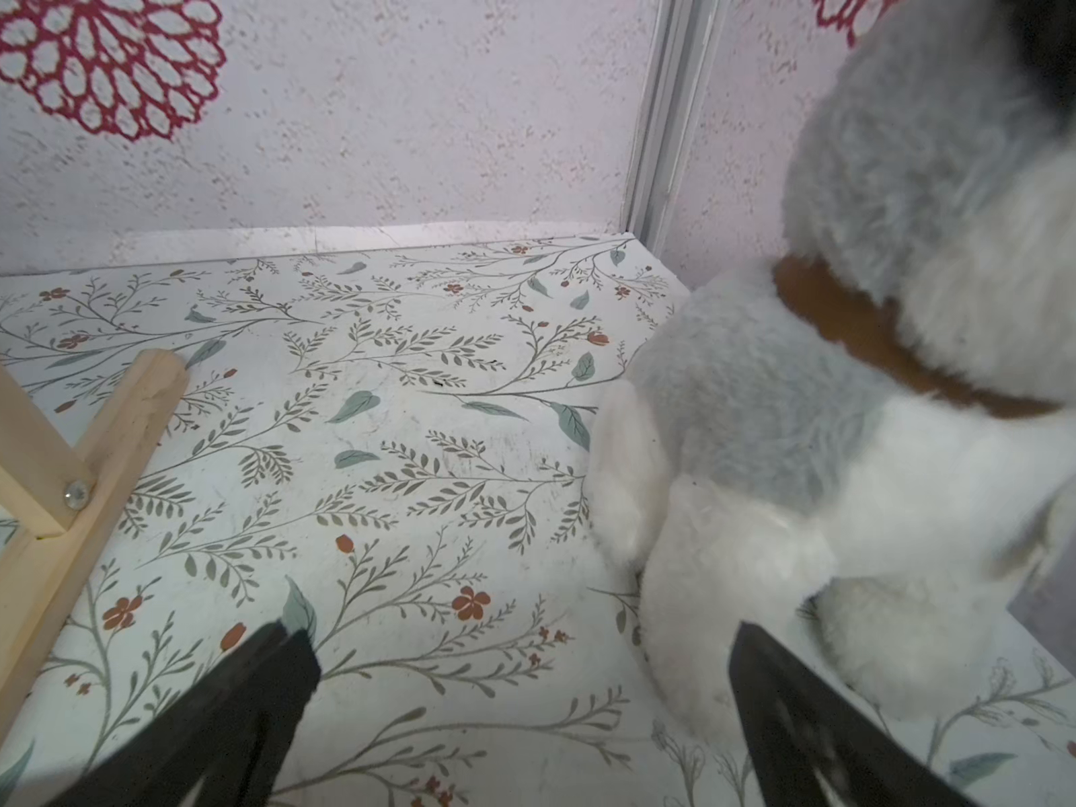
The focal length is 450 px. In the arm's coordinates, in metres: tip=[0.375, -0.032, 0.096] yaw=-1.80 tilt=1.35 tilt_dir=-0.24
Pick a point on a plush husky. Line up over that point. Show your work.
Plush husky: at (847, 430)
Going straight down, the gripper lands at: (507, 776)
Error right in the picture ≈ 0.082 m
Error up in the picture ≈ 0.041 m
Picture right, in the arm's axes = (cos(yaw), sin(yaw)) = (cos(-1.80), sin(-1.80)) = (-0.227, -0.974)
Picture up, in the arm's axes = (-sin(yaw), cos(yaw)) = (0.974, -0.227)
Move = error right × picture right + error up × picture up = 0.082 × (-0.227, -0.974) + 0.041 × (0.974, -0.227) = (0.021, -0.089) m
Target = tip + move = (0.375, -0.032) + (0.021, -0.089) = (0.396, -0.121) m
Distance to move = √(0.021² + (-0.089)²) = 0.091 m
Already lined up (within 0.02 m)? 0.091 ≥ 0.02, so no
